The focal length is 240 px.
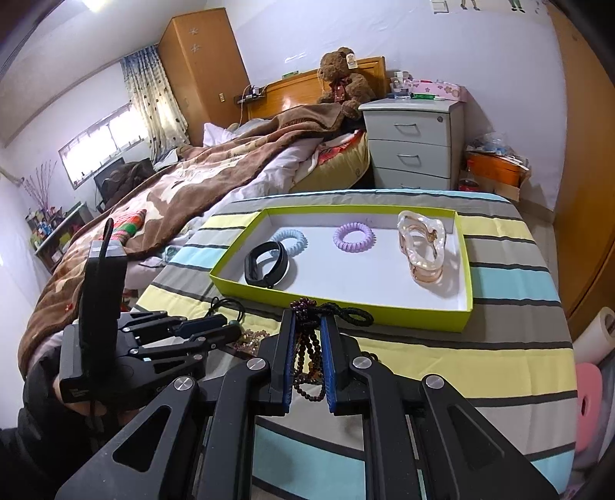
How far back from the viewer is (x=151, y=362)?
130mm

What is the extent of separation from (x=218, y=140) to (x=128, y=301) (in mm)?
1587

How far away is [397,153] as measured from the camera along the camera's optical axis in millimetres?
906

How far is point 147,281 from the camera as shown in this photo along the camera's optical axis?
21.11 inches

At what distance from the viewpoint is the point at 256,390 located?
0.067 m

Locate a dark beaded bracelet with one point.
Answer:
(307, 357)

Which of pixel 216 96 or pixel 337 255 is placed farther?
pixel 216 96

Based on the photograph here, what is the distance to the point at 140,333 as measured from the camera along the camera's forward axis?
0.172 metres

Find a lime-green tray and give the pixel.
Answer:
(346, 305)

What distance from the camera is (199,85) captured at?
5.109 feet

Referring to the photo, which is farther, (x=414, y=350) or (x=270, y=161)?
(x=270, y=161)

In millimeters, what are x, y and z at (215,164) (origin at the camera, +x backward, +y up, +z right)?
(-1195, 528, -513)

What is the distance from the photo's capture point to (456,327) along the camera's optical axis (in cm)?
16.7

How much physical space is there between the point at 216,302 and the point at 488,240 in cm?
35.2

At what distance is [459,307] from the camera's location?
0.187 m

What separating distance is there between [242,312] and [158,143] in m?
2.774

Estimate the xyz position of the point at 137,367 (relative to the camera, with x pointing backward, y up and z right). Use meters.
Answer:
(-0.120, -0.075, -0.116)

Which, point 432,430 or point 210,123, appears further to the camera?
point 210,123

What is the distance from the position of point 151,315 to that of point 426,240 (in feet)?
0.998
